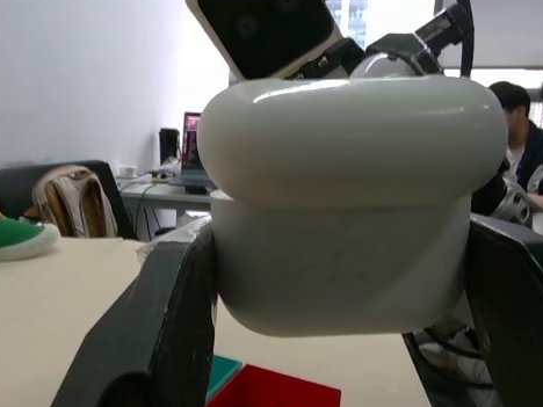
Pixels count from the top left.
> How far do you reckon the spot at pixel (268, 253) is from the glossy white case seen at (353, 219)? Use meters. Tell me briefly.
Best guess: 0.018m.
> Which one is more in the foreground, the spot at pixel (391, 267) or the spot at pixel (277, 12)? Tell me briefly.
The spot at pixel (391, 267) is nearer.
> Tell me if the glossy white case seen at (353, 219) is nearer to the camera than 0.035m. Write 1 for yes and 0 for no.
0
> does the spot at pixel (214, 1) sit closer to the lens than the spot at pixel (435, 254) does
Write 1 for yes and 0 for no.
0
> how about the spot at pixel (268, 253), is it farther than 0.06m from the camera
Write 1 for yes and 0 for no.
1
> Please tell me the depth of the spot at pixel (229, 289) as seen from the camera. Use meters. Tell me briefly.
Roughly 0.096m from the viewpoint.
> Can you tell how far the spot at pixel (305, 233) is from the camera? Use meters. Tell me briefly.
I'd say 0.088m.
